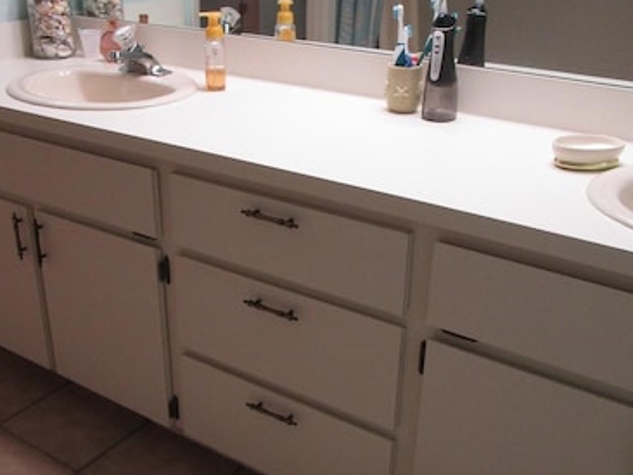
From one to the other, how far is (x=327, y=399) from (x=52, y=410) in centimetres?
97

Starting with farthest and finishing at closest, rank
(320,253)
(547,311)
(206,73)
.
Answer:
(206,73) → (320,253) → (547,311)

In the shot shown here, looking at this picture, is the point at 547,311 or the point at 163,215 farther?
the point at 163,215

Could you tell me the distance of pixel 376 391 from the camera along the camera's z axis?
144 centimetres

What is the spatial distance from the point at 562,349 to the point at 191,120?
910mm

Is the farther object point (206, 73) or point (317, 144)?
point (206, 73)

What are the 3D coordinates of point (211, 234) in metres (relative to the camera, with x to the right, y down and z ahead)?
(-0.21, -0.01, 1.55)

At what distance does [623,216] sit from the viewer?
1.18 metres

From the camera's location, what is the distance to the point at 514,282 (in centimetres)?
121

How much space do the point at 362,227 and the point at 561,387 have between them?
411 millimetres

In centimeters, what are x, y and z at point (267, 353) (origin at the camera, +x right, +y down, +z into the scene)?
(-10, 23, 157)

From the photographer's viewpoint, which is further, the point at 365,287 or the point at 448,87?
the point at 448,87

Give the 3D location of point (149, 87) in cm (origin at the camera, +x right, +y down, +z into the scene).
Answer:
(-43, -39, 201)

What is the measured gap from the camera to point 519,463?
1314 mm

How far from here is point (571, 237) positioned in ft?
3.70

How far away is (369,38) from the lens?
1.85 meters

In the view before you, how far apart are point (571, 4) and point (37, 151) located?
1.20m

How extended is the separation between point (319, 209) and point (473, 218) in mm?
302

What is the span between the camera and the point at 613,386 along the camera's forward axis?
118 centimetres

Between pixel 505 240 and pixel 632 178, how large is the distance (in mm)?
304

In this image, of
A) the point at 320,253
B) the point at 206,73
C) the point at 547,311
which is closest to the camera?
the point at 547,311

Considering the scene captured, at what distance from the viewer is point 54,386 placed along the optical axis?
2.21 m

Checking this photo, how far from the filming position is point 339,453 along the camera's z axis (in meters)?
1.55
